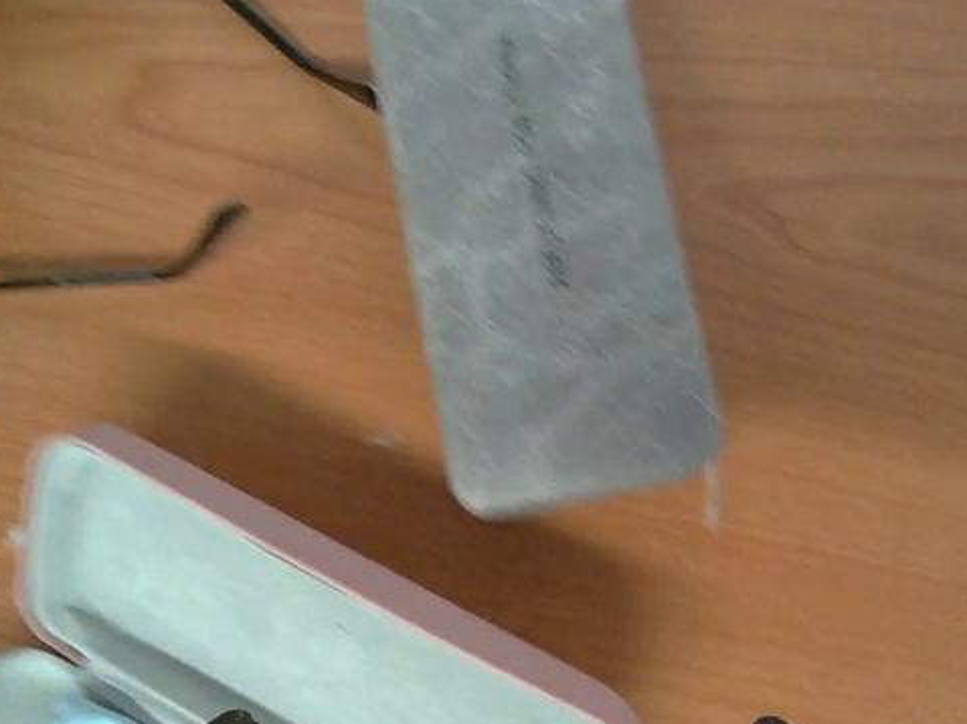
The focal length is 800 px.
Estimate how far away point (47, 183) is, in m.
0.24
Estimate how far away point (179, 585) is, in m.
0.21
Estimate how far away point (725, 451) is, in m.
0.22
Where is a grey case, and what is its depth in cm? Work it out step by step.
Pixel: (565, 346)
Edges: (411, 261), (671, 213)
Span in pixels = √((671 − 411)² + (261 − 213)²) = 264 px
Physical span ≈ 6.3 cm
Depth = focal length × physical span / span in pixels = 800 × 6.3 / 264 = 19.1 cm
